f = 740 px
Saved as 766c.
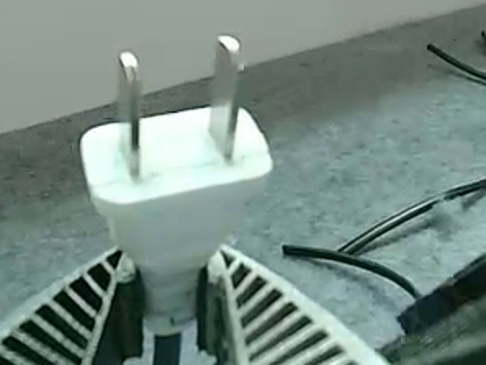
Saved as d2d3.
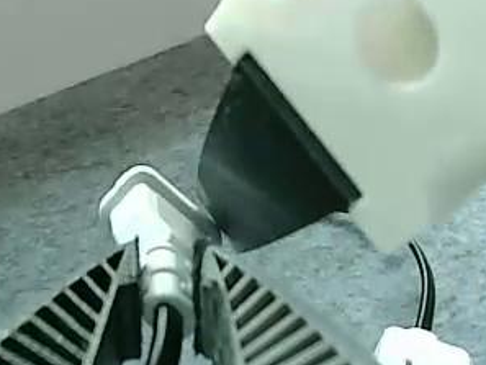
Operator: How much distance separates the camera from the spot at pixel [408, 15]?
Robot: Approximately 7.7 centimetres.
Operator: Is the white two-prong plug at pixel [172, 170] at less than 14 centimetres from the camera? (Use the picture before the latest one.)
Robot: yes
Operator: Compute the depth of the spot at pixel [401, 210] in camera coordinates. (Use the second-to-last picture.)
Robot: Maybe 37.1 centimetres.
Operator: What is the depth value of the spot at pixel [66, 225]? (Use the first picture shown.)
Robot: Close to 36.3 centimetres.
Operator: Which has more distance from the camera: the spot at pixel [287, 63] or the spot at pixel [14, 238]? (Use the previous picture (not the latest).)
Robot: The spot at pixel [287, 63] is deeper.
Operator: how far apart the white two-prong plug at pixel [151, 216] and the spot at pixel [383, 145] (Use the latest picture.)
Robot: 6.7 centimetres
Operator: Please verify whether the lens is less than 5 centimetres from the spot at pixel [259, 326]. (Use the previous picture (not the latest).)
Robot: no
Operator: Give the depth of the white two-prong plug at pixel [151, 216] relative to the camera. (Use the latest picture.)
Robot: Estimated at 14.1 centimetres.
